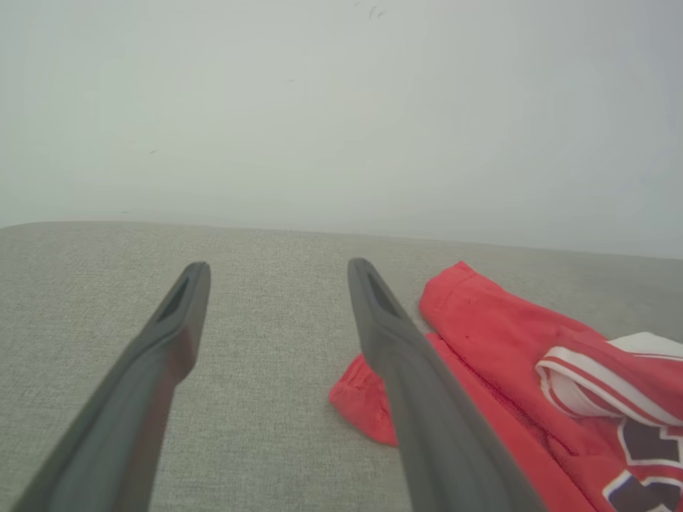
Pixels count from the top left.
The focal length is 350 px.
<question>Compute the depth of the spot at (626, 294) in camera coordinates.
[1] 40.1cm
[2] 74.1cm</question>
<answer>[1] 40.1cm</answer>
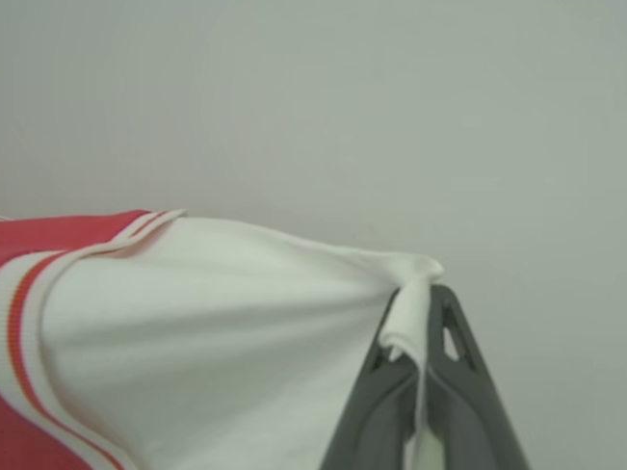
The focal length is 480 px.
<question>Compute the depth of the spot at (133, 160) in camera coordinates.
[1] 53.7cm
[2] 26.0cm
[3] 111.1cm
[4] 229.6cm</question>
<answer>[2] 26.0cm</answer>
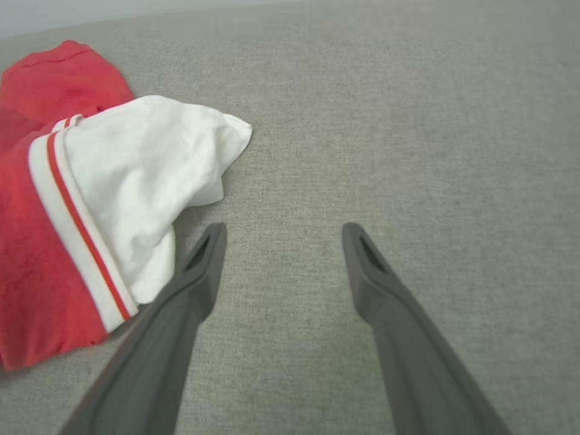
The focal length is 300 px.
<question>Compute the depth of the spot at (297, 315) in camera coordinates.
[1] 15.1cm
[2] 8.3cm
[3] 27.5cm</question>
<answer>[1] 15.1cm</answer>
